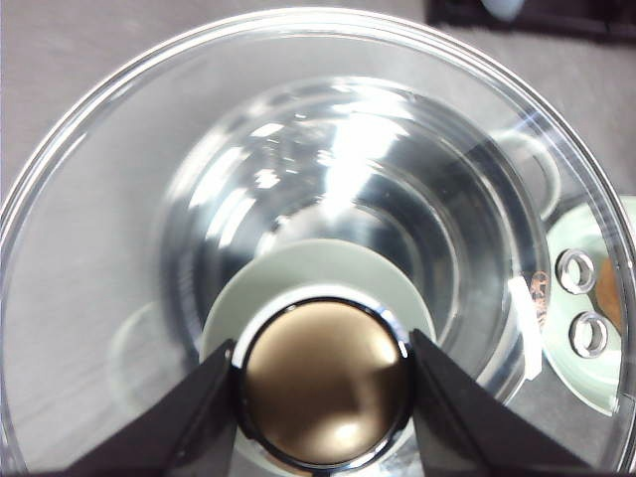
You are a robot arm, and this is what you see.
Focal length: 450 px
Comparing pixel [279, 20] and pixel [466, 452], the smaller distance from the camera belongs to pixel [466, 452].
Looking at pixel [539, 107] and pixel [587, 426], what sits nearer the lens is pixel [539, 107].
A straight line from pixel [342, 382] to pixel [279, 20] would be 12.6 cm long.
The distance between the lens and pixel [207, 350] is 11.2 cm.
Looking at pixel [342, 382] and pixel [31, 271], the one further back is pixel [31, 271].
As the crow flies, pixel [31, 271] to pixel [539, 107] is 41.9 cm.
